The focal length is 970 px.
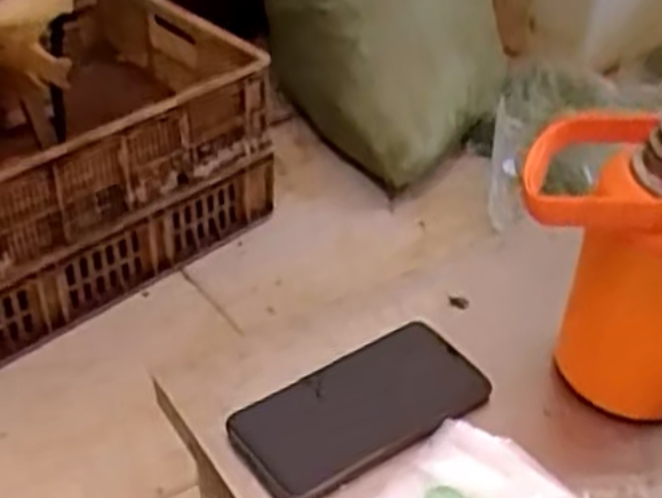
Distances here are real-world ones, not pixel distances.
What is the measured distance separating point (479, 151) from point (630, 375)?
46.04 inches

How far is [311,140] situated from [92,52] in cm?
43.3

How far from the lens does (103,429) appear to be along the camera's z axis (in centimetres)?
121.3

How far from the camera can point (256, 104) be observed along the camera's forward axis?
1.400 meters

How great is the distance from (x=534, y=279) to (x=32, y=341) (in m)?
0.818

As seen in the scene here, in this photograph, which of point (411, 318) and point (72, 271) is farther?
point (72, 271)

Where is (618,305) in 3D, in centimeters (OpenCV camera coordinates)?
(16.5, 3.2, 54.7)

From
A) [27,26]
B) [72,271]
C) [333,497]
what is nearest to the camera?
[333,497]

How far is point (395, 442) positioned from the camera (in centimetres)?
57.1

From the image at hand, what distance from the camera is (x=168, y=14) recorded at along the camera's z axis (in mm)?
1547

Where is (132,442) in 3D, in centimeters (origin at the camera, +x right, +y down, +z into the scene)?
(-24.4, 23.8, 119.7)

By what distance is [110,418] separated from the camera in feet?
4.025

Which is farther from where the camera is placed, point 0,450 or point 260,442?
point 0,450

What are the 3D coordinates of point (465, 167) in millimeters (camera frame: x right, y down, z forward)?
(233, -141, 1678)

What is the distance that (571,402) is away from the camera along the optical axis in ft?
2.038

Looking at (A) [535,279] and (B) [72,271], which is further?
(B) [72,271]

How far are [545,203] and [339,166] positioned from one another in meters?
1.189

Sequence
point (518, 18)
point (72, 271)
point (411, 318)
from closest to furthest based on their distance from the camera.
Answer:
1. point (411, 318)
2. point (72, 271)
3. point (518, 18)

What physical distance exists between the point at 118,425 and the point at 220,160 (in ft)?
1.313

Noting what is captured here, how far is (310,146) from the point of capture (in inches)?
68.49

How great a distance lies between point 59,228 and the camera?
1.250 metres

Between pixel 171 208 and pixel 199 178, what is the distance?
58mm

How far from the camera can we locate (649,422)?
0.597 m
